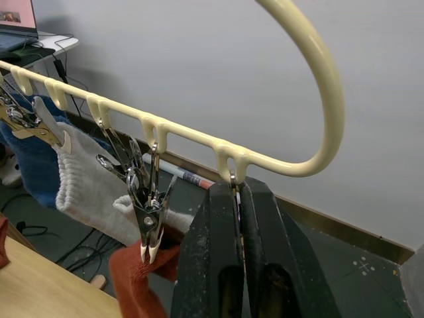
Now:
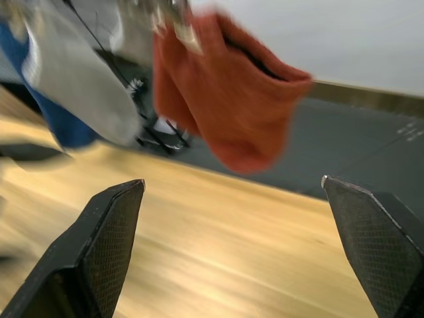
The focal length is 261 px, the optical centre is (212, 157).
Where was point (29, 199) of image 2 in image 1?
out of view
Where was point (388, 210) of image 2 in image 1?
on the gripper
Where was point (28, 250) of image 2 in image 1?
out of view
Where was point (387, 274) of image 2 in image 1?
on the gripper
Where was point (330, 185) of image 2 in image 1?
on the gripper
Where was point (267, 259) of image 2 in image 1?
out of view
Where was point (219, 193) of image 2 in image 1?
out of view
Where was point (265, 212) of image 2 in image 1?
out of view
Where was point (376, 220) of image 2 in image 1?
on the gripper
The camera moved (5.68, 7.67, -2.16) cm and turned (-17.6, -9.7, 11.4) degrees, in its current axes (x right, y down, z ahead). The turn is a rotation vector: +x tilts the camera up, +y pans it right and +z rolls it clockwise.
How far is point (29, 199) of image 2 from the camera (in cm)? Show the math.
In image 1: out of view, so can't triangulate
Estimated depth ≈ 38.6 cm
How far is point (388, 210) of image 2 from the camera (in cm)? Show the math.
In image 1: it moves with the camera, so can't triangulate
Estimated depth ≈ 6.9 cm
